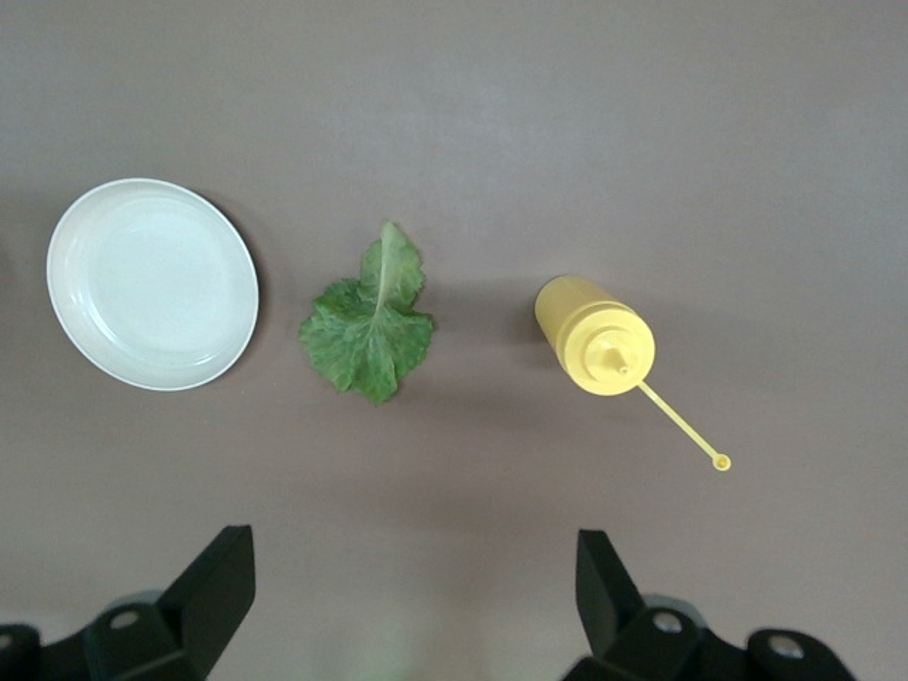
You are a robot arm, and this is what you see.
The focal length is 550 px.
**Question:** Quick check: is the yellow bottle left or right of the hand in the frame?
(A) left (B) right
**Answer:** B

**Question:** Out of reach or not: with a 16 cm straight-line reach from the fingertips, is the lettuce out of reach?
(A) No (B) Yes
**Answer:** B

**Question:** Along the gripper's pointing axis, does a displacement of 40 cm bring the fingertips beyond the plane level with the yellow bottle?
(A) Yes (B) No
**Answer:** A

